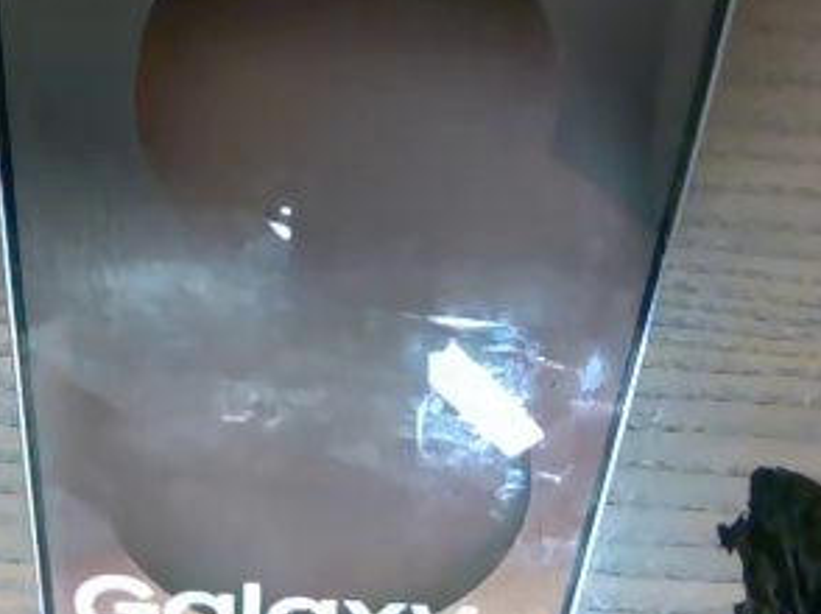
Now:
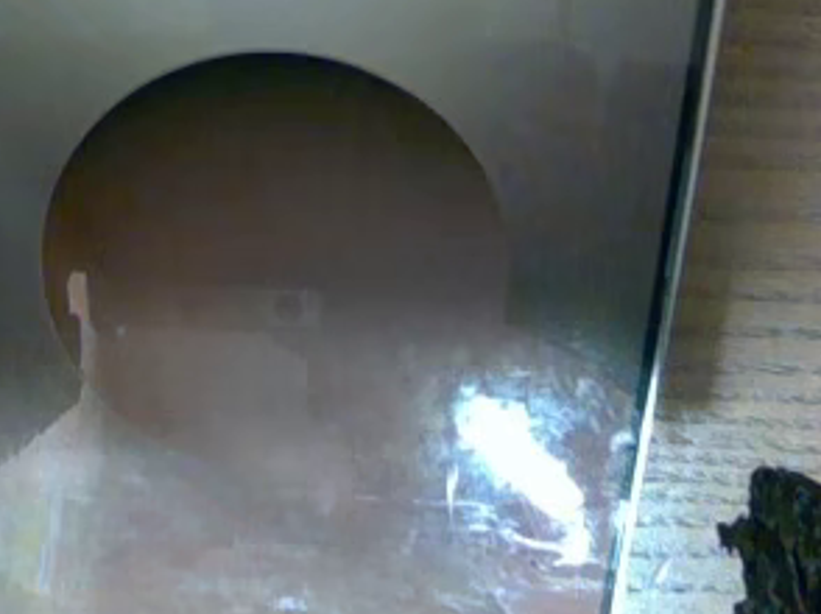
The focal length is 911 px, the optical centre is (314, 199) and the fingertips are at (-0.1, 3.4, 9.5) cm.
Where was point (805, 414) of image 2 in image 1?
[799, 269]
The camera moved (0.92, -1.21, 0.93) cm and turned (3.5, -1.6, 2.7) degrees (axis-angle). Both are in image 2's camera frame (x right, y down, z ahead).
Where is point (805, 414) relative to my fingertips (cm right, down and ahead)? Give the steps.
In image 1: (799, 269)
Lens distortion: small
Corrected for the turn = (799, 269) rotated by (-3.5, 1.6, -2.7) degrees = (839, 303)
Shift in y = 303 − 414 = -111 px
Pixels from centre = 303 − 199 = 104 px
Depth = (focal length × move down − pixels from centre × move ahead) / shift = (911 × (-1.21) − 104 × 0.93) / (-111) = (-1102.31 − 96.72) / (-111) = -1199.03 / (-111) = 10.8 cm
Right of the camera = (x − centre x) × depth / focal length = (805 − 314) × 10.8 / 911 = 5.8 cm
Down from the camera = (y − centre y) × depth / focal length = (414 − 199) × 10.8 / 911 = 2.5 cm
Offset = (right, down, depth) − fingertips = (5.8, 2.5, 10.8) − (-0.1, 3.4, 9.5) = (5.9, -0.9, 1.3) cm
Between the fingers? no
